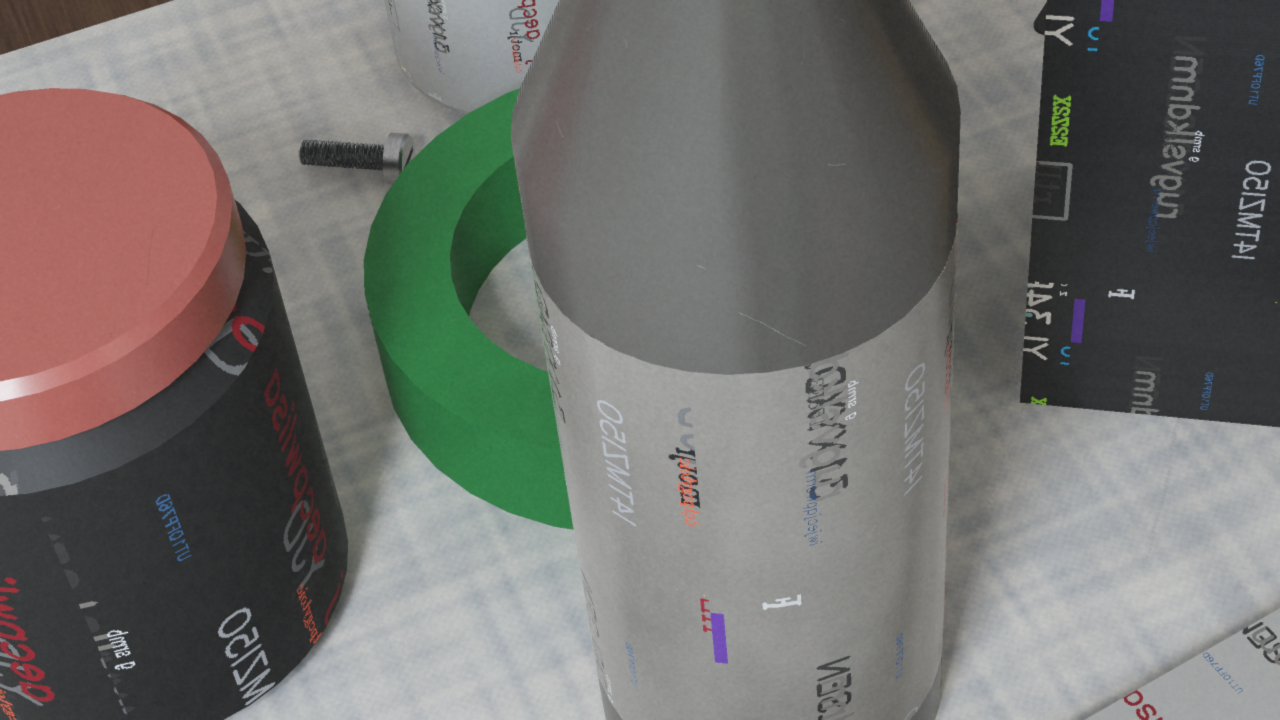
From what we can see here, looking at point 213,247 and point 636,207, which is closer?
point 636,207

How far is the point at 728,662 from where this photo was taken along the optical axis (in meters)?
0.354

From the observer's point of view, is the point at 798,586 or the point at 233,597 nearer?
the point at 798,586

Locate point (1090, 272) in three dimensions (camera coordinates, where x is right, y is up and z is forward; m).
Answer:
(0.083, 0.016, 0.418)

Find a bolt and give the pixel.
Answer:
(361, 154)

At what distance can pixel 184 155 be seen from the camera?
0.371 meters

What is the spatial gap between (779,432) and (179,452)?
0.103m

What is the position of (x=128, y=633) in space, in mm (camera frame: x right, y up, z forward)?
(-86, -46, 380)

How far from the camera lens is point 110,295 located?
13.78 inches

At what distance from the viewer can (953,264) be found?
320 mm

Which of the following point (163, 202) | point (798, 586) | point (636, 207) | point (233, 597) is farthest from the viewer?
point (233, 597)

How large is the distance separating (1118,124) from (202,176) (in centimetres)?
15.5

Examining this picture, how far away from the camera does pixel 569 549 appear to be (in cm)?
43.3

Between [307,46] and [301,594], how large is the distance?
0.180 meters

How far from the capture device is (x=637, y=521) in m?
0.336

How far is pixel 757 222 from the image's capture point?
28.6cm

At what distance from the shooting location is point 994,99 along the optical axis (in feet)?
1.673

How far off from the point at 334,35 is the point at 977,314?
0.176 metres
